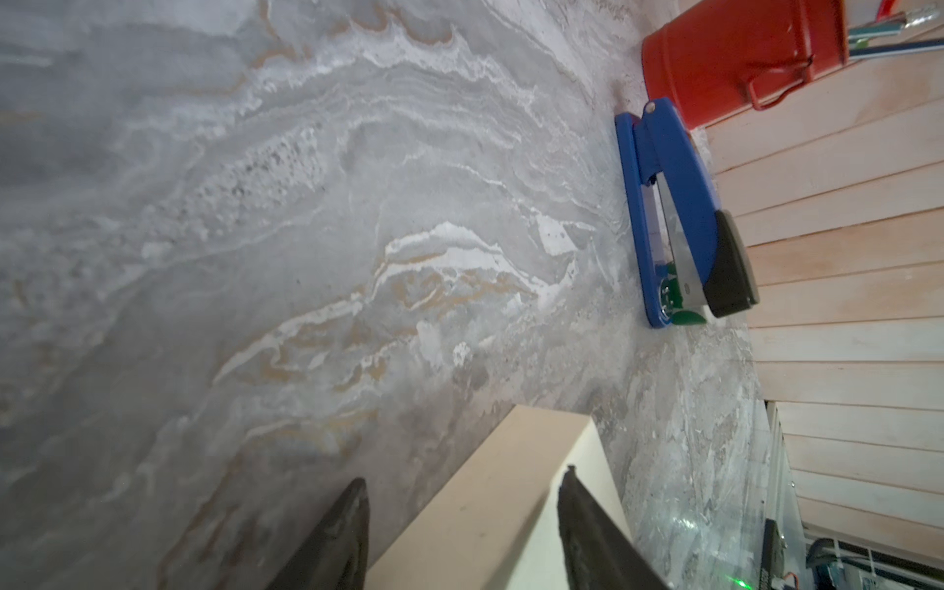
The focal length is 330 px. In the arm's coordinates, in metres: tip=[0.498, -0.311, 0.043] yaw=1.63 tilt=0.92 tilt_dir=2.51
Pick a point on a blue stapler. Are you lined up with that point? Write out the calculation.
Blue stapler: at (674, 215)
Spot straight below the gripper: (420, 471)
Gap right in the image ≈ 0.189 m
Gap up in the image ≈ 0.131 m
Image right, in the arm's axes = (cos(yaw), sin(yaw)) = (cos(1.63), sin(1.63)) = (-0.059, 0.998)
Image up, in the arm's axes = (-sin(yaw), cos(yaw)) = (-0.998, -0.059)
Move = gap right × image right + gap up × image up = 0.189 × (-0.059, 0.998) + 0.131 × (-0.998, -0.059) = (-0.142, 0.181) m
Target = tip + move = (0.498, -0.311) + (-0.142, 0.181) = (0.356, -0.130) m
Distance to move = √((-0.142)² + 0.181²) = 0.230 m
Lined up (within 0.02 m)? 0.230 ≥ 0.02, so no
